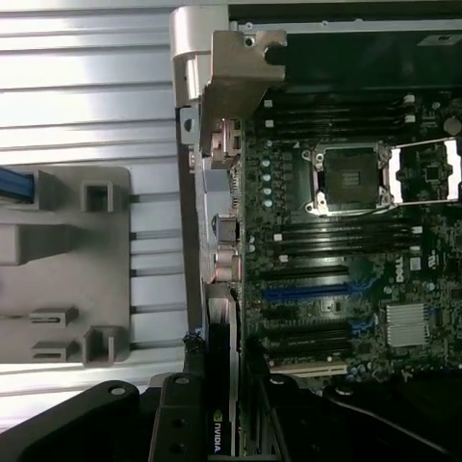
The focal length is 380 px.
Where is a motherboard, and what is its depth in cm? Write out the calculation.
Location: (357, 192)
Edges: (351, 97), (362, 380)
Size in the image = √((362 − 351)² + (380 − 97)²) = 283 px
Actual size ≈ 30.2 cm
Depth = focal length × actual size / size in the image = 380 × 30.2 / 283 = 40.6 cm
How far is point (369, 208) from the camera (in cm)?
40.0
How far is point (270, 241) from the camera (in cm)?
39.5
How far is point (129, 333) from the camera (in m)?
0.409
